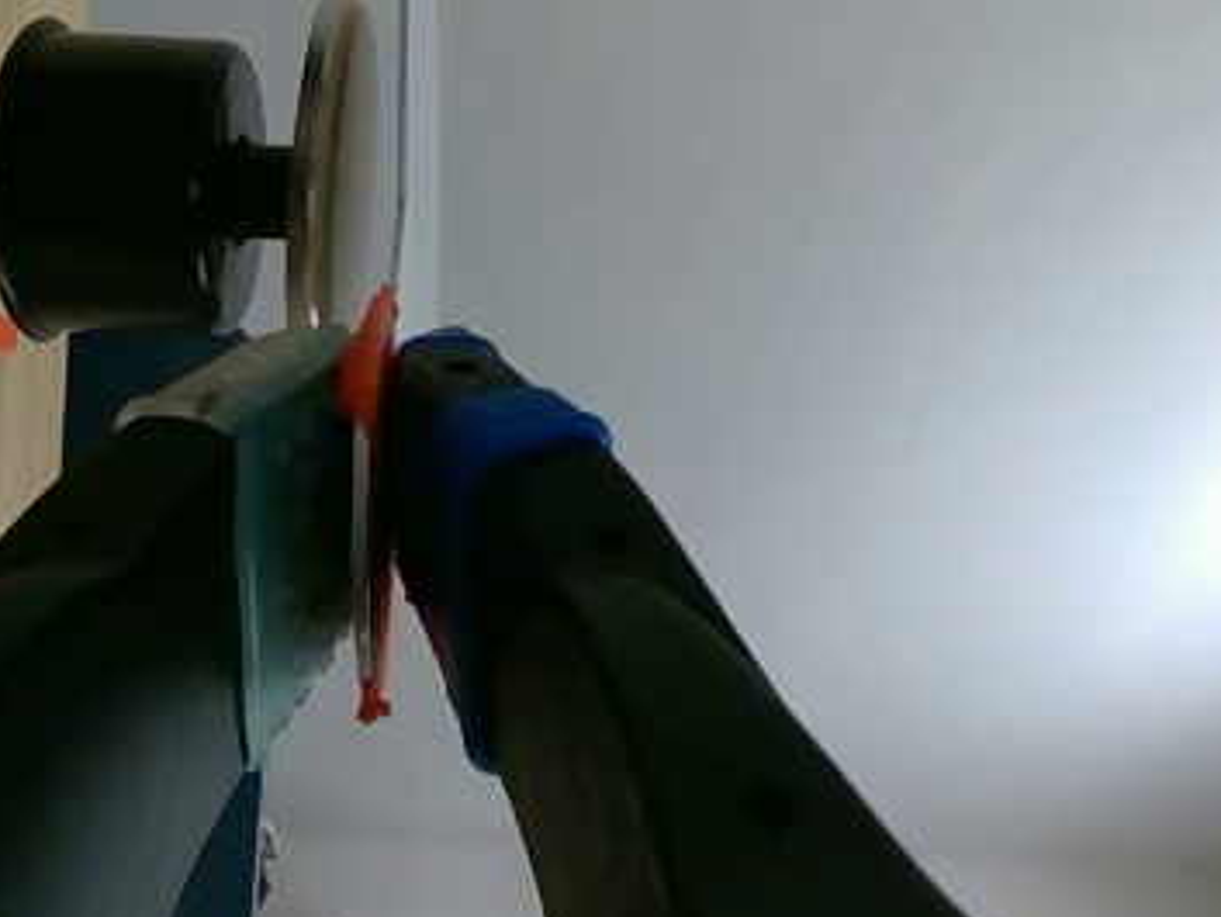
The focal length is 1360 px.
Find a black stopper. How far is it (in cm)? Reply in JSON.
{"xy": [129, 174], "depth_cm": 14.9}
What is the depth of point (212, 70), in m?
0.153
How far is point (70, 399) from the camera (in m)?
0.582
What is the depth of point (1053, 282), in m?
1.423
